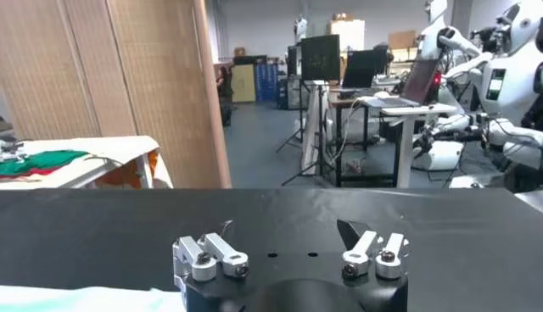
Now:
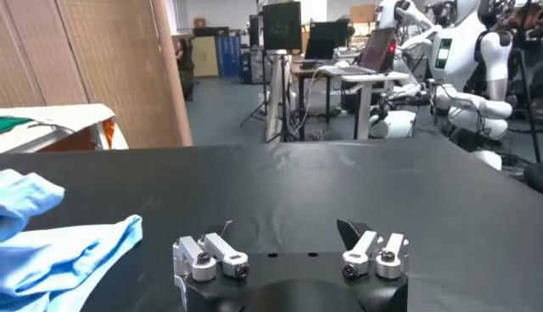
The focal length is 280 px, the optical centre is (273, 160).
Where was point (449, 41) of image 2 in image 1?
[502, 71]
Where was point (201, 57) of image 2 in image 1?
[240, 83]
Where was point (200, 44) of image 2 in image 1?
[239, 72]
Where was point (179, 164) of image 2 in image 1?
[218, 210]
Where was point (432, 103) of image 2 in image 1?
[484, 138]
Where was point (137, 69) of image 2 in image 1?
[181, 100]
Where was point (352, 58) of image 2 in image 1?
[391, 86]
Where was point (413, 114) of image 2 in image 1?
[460, 145]
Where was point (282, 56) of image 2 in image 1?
[320, 86]
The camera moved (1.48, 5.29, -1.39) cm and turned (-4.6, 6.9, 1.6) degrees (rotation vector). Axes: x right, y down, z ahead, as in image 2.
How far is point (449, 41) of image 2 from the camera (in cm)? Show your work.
In image 1: (502, 71)
Lens distortion: small
With the camera's turn undone = (502, 71) rotated by (4.6, -6.9, -1.6) degrees = (453, 49)
Disparity in y = 49 - 41 = 8 px, too small to triangulate
Depth ≈ 155.1 cm
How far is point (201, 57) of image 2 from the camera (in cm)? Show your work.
In image 1: (240, 83)
Lens distortion: small
With the camera's turn undone = (240, 83) rotated by (4.6, -6.9, -1.6) degrees = (201, 58)
Disparity in y = 58 - 57 = 1 px, too small to triangulate
Depth ≈ 649.7 cm
